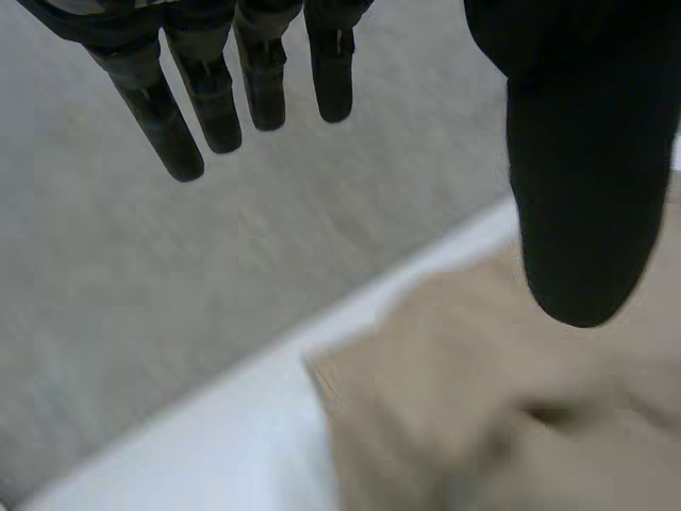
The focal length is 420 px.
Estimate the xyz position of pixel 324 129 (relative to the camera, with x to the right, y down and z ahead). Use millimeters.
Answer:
(-27, -197, 632)

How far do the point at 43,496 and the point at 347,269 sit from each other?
0.509 metres

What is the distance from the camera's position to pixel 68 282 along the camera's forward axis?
0.544 m

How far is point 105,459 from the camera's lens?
564mm

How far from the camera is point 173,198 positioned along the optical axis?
576mm

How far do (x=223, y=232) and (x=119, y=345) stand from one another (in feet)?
0.681

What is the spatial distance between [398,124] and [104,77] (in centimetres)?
42.1

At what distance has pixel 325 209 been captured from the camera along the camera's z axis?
639 mm

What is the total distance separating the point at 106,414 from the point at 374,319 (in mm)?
401

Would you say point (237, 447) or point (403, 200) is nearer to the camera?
point (237, 447)

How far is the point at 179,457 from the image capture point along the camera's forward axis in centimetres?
52.5

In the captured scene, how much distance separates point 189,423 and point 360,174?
44.5cm

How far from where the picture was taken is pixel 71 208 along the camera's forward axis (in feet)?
1.771

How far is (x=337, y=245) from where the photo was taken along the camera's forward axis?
647 mm

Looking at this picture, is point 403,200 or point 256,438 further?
point 403,200

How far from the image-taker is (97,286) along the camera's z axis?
55.3 centimetres

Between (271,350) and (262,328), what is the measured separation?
37mm

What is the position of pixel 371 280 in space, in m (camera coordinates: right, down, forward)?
(0.048, 0.034, 0.666)

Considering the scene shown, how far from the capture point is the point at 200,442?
53.5 centimetres

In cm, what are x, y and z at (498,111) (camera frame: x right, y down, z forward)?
(27.2, -25.6, 72.0)
